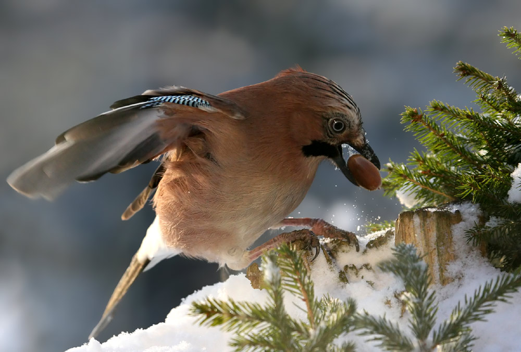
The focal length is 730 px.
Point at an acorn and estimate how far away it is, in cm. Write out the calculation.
Position in the image: (364, 172)
Opposite edges: (350, 156), (379, 188)
Size in pixels = sqrt((379 - 350)^2 + (188 - 156)^2) = 43 px
True size: about 2.8 cm
Distance from the camera = focal length * true size / size in pixels = 730 * 2.8 / 43 = 47.5 cm
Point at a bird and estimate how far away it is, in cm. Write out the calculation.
Position in the image: (213, 165)
Opposite edges: (17, 191), (367, 141)
Size in pixels = sqrt((367 - 17)^2 + (191 - 141)^2) = 354 px
True size: about 23.2 cm
Distance from the camera = focal length * true size / size in pixels = 730 * 23.2 / 354 = 47.8 cm
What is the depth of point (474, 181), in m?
0.43
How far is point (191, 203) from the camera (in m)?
0.50
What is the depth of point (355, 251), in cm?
46.8
